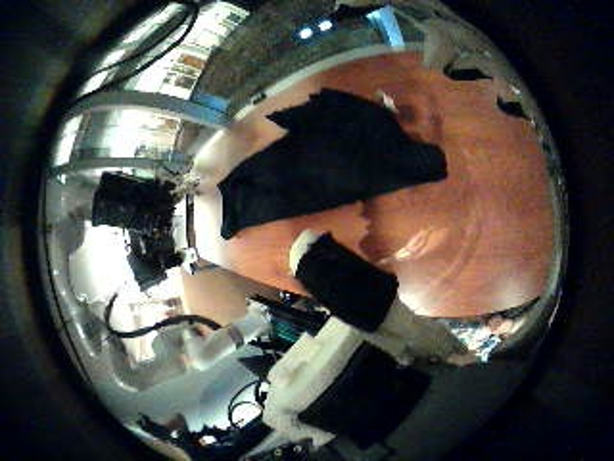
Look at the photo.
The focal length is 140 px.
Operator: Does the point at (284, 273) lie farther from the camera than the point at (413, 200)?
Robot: Yes
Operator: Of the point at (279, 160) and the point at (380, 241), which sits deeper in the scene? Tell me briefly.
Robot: I think the point at (279, 160).
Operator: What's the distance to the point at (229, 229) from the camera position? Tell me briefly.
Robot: It's roughly 44.4 centimetres from the lens.
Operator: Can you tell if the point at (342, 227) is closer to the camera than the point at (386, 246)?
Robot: No
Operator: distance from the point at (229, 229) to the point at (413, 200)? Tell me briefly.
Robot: Roughly 49.4 centimetres in a straight line.
